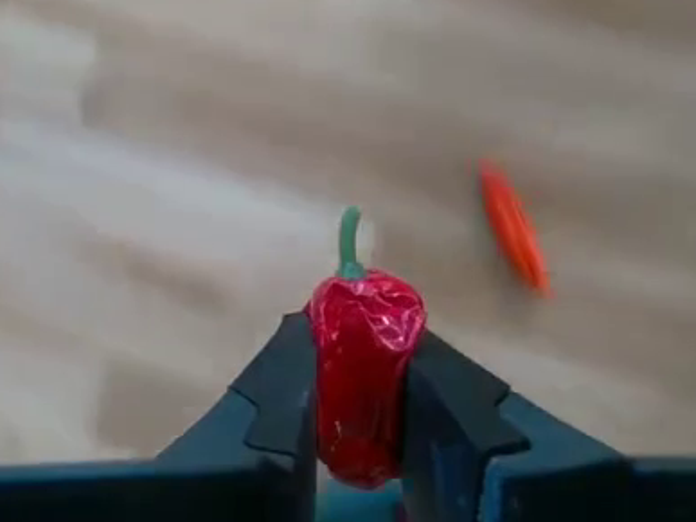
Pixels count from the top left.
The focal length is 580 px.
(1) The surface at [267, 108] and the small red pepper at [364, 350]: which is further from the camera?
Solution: The surface at [267, 108].
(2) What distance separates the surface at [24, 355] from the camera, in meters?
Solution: 0.260 meters.
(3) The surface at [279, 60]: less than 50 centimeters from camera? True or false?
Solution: True.
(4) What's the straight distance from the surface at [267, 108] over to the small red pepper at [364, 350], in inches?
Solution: 7.2 inches.
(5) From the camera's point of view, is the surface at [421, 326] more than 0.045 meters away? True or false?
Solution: True.
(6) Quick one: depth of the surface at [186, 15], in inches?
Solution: 9.8 inches.
